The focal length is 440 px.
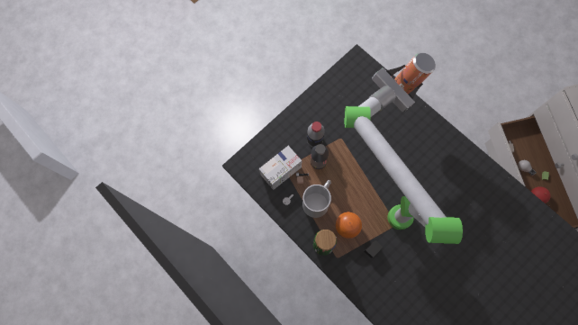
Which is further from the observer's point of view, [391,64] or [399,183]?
[391,64]

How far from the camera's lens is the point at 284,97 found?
2526mm

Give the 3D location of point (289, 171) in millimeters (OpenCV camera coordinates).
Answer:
(0, 28, 1376)

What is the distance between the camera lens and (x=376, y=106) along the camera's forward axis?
1.19 metres

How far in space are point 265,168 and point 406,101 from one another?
1.508 ft

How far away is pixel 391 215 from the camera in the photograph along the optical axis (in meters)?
1.36

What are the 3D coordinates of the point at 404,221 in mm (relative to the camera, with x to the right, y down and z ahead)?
(340, 173, 1314)

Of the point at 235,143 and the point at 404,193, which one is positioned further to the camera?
the point at 235,143

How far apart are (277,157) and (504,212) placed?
0.72 meters

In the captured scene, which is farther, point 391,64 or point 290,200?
point 391,64

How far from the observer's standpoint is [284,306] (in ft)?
7.18

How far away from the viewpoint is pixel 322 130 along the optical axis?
1.38m

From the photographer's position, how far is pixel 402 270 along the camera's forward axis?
4.412 ft

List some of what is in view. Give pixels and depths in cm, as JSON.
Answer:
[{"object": "jar", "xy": [324, 242], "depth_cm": 124.0}, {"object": "box", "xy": [280, 167], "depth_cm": 137.0}, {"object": "bottle", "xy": [319, 157], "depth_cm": 134.5}, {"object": "mug", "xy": [316, 200], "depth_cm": 140.8}]

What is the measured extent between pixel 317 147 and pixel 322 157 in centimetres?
4.2

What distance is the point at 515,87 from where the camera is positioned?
2.51 metres

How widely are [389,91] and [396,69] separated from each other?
0.09 meters

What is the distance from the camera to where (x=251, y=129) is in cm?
247.3
